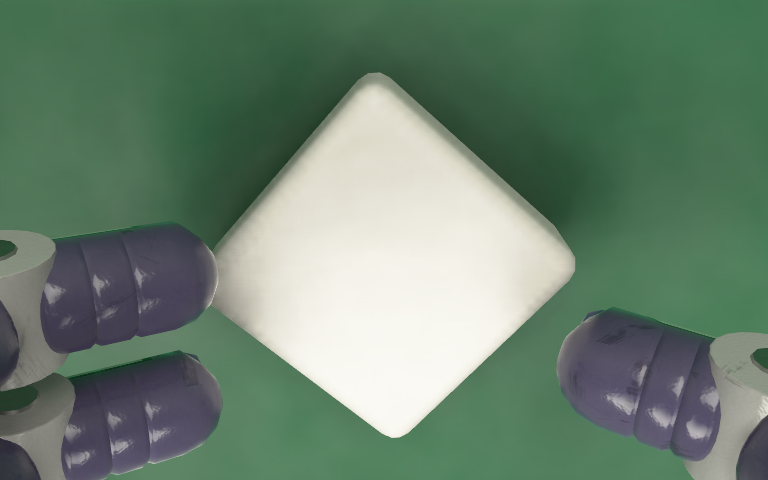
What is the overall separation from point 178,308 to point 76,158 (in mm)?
53

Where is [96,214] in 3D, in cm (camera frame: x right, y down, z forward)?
(-5.6, -0.5, 14.3)

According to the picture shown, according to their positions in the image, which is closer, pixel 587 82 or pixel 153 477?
pixel 587 82

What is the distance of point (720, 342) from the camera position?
105 millimetres

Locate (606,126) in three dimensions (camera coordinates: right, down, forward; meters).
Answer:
(0.042, -0.021, 0.137)

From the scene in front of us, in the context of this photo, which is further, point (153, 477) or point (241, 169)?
point (153, 477)

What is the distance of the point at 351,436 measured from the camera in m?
0.16

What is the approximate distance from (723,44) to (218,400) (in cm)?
10.8

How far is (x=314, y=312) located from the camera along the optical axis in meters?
0.13

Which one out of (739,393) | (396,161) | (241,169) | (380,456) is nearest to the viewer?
(739,393)

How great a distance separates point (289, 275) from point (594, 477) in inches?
3.46

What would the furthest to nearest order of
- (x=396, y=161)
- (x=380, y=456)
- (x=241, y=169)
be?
1. (x=380, y=456)
2. (x=241, y=169)
3. (x=396, y=161)

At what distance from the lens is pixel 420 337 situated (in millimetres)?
130

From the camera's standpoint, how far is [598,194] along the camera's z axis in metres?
0.14

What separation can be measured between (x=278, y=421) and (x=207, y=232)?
0.04m

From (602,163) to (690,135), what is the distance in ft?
0.06

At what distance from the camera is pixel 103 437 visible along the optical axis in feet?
0.34

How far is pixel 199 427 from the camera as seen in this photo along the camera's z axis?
11.3 centimetres

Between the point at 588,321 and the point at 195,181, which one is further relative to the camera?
the point at 195,181

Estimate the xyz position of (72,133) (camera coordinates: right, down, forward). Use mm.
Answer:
(-59, -20, 138)

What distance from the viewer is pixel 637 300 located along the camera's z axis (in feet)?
0.49

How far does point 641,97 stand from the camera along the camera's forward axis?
0.444 ft

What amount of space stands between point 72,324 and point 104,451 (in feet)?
0.07
